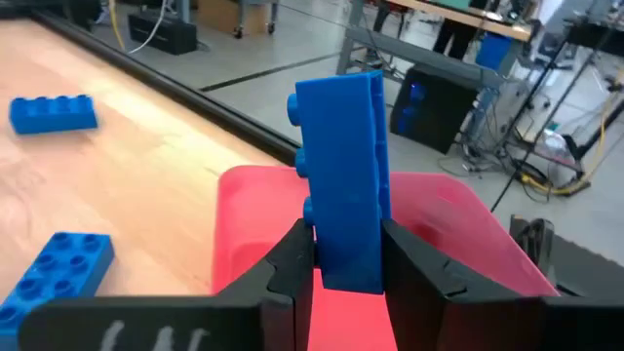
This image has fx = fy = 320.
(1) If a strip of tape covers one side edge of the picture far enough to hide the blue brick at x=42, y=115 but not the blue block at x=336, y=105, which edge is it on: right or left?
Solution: Left.
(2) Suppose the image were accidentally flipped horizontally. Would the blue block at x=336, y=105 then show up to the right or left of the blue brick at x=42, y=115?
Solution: Left.
